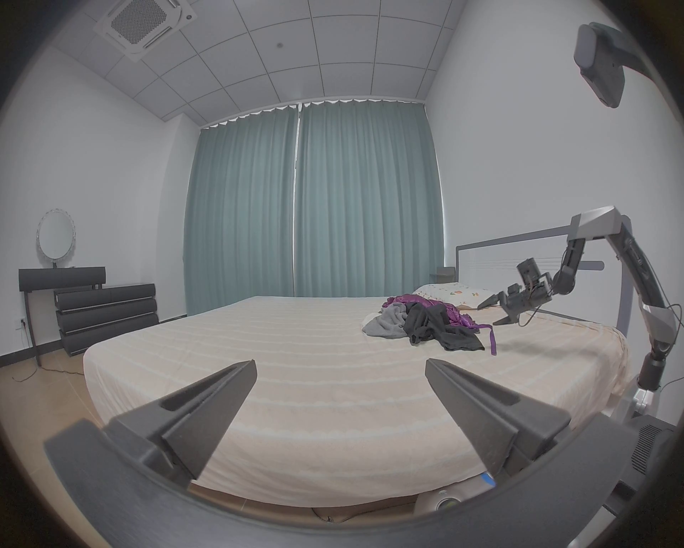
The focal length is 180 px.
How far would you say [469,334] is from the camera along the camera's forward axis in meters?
0.580

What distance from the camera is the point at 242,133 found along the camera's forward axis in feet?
6.428

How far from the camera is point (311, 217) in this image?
196.2 centimetres

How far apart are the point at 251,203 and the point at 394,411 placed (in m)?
2.330

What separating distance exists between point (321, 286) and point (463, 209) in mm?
1627

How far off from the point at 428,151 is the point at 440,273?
148.5 centimetres

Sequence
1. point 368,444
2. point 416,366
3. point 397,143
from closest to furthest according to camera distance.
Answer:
point 368,444
point 416,366
point 397,143

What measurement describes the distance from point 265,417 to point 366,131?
2.609m

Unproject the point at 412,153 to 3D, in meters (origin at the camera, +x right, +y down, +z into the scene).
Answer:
(0.851, -1.437, 1.880)

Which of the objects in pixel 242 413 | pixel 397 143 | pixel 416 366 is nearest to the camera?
pixel 242 413

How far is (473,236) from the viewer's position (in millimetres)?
1361

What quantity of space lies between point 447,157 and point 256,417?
2.416m

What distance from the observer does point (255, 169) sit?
1.968 meters

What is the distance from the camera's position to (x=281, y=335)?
692mm

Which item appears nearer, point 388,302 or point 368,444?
point 368,444

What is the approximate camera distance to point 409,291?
197.2 centimetres

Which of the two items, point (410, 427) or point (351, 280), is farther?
point (351, 280)

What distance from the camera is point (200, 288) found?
6.799ft

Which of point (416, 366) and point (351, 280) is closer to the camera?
point (416, 366)

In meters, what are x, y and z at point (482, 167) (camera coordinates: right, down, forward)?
(1.118, -0.848, 1.110)

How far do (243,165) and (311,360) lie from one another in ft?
8.129

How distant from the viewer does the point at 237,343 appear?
593 mm

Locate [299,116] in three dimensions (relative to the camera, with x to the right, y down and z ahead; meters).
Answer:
(-0.547, -2.052, 1.915)
